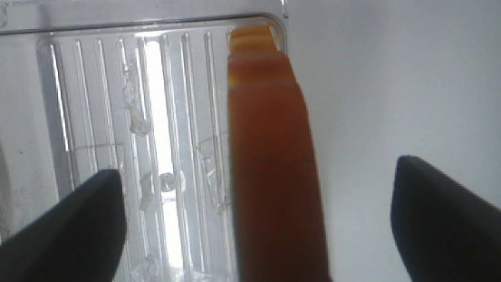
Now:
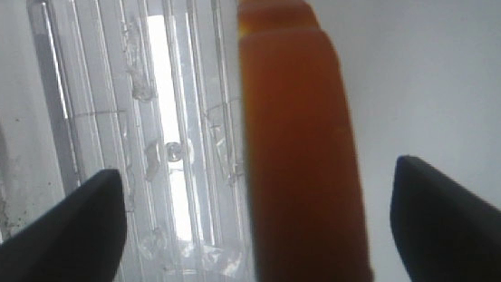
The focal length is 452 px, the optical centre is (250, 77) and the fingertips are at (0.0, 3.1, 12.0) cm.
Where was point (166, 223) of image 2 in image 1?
[158, 250]
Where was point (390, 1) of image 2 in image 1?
[365, 47]
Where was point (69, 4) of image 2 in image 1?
[75, 46]
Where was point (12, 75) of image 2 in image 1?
[19, 111]
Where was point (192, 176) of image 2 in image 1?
[184, 205]
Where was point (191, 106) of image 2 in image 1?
[184, 139]
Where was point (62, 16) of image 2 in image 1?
[68, 57]
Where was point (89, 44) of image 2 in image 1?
[91, 83]
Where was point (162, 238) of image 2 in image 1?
[154, 265]
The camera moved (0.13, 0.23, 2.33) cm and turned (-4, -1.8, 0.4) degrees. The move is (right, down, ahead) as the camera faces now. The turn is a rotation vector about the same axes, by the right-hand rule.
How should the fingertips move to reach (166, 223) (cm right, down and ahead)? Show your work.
Match in image 1: (158, 250)
Lens distortion: small
Without the rotation = (158, 250) rotated by (4, 1.8, -0.4) degrees = (176, 214)
Shift in x = 176 - 166 = 10 px
Pixels from centre = 176 - 250 = -74 px
Depth = (focal length * move right - pixels from centre * move ahead) / shift = (452 * 0.13 - (-74) * 2.33) / 10 = (58.76 - (-172.42)) / 10 = 231.18 / 10 = 23.1 cm
Right of the camera = (x - centre x) * depth / focal length = (166 - 250) * 23.1 / 452 = -4.3 cm
Down from the camera = (y - centre y) * depth / focal length = (223 - 77) * 23.1 / 452 = 7.5 cm
From the fingertips = (right, down, depth) - fingertips = (-4.3, 7.5, 23.1) - (0.0, 3.1, 12.0) = (-4.3, 4.4, 11.1) cm
Would closing now pinch that exact spot? no
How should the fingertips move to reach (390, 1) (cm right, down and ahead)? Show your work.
Match in image 1: (365, 47)
Lens distortion: small
Without the rotation = (365, 47) rotated by (4, 1.8, -0.4) degrees = (381, 14)
Shift in y = 14 - 1 = 13 px
Pixels from centre = 14 - 77 = -63 px
Depth = (focal length * move down - pixels from centre * move ahead) / shift = (452 * 0.23 - (-63) * 2.33) / 13 = (103.96 - (-146.79)) / 13 = 250.75 / 13 = 19.3 cm
Right of the camera = (x - centre x) * depth / focal length = (390 - 250) * 19.3 / 452 = 6.0 cm
Down from the camera = (y - centre y) * depth / focal length = (1 - 77) * 19.3 / 452 = -3.2 cm
From the fingertips = (right, down, depth) - fingertips = (6.0, -3.2, 19.3) - (0.0, 3.1, 12.0) = (6.0, -6.3, 7.3) cm
Would closing now pinch that exact spot? no
